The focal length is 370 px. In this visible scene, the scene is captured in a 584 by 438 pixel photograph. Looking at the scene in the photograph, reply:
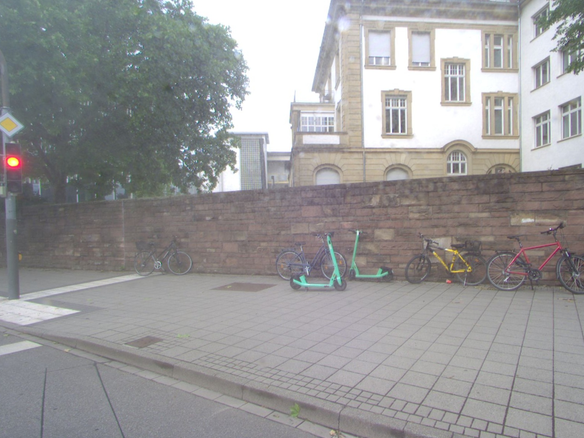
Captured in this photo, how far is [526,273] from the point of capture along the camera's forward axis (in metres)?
6.58

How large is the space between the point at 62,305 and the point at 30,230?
9.42 metres

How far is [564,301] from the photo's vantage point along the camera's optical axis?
587cm

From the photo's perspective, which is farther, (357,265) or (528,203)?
(357,265)

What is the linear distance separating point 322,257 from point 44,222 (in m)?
11.6

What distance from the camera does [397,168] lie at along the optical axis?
24521mm

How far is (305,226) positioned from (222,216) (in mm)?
2582

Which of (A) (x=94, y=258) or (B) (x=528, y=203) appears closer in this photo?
(B) (x=528, y=203)

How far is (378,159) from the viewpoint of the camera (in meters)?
24.1

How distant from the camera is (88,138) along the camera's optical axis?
19502mm

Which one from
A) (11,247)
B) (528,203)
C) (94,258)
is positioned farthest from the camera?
(11,247)

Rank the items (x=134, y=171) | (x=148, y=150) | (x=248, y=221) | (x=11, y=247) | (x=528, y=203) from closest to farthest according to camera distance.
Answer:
(x=528, y=203) → (x=248, y=221) → (x=11, y=247) → (x=134, y=171) → (x=148, y=150)

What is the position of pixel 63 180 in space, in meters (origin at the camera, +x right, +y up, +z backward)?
(-11.35, 1.84, -19.54)

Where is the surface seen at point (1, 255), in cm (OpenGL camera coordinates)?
(-1192, -146, -1624)

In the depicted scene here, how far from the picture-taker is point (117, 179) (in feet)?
56.7

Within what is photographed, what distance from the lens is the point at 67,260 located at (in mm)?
14124

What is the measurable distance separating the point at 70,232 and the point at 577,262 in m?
15.2

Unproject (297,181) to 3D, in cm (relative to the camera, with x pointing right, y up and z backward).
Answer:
(38, 230, -2403)

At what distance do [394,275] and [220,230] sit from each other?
5.08 metres

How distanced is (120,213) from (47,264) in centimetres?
442

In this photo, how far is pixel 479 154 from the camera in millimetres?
24204

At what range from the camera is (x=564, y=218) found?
698 cm

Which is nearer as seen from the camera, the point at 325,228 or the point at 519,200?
the point at 519,200
